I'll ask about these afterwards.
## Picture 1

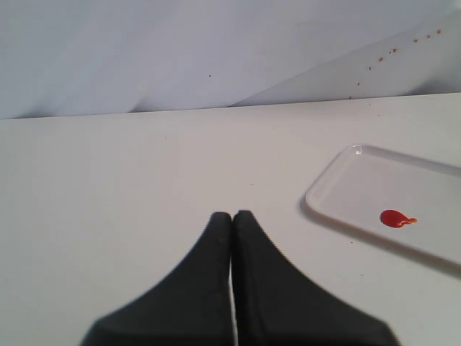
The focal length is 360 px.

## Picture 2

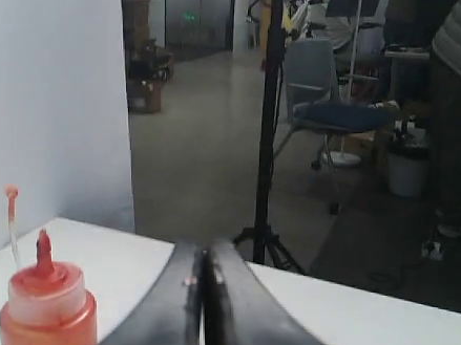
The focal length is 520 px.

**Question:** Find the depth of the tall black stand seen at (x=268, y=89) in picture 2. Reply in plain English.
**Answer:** 151.0 cm from the camera.

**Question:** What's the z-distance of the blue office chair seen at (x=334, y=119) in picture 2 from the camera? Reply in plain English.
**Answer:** Roughly 324.3 cm from the viewpoint.

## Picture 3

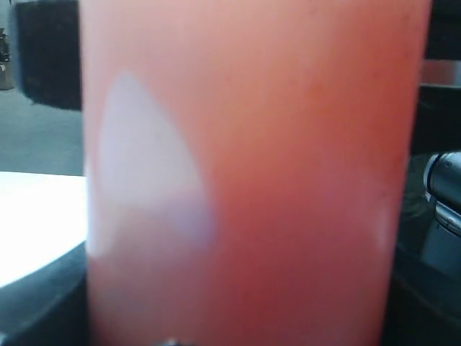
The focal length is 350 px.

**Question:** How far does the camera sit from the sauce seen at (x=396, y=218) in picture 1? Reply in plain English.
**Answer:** Around 41.0 cm.

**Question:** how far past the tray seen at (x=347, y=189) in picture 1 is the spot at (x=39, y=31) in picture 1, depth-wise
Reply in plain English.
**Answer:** It's 12.4 cm farther away.

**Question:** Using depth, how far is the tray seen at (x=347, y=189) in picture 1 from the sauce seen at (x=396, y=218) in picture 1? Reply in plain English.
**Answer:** Roughly 7.0 cm.

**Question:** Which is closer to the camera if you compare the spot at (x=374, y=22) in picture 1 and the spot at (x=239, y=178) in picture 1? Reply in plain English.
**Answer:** Should be the spot at (x=239, y=178) in picture 1.

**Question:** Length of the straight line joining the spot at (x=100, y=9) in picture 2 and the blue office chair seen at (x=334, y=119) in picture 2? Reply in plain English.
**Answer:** Somewhere around 256.6 cm.

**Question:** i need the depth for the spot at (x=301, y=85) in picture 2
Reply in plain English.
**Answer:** Somewhere near 336.6 cm.

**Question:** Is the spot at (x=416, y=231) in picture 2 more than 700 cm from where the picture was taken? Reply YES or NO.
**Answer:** NO

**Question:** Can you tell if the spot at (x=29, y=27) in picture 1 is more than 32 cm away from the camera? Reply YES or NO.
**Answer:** YES

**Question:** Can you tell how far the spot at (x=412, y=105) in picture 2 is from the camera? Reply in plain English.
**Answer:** It's roughly 413.9 cm from the lens.

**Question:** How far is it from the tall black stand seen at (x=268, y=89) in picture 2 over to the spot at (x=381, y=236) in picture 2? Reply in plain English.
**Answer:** That's roughly 173.3 cm.

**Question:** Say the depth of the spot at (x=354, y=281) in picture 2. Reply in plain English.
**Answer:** The depth is 248.4 cm.

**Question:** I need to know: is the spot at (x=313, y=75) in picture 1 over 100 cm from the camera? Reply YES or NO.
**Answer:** NO

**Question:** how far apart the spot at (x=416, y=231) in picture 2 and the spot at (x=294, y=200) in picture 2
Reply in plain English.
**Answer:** Best guess: 75.4 cm.

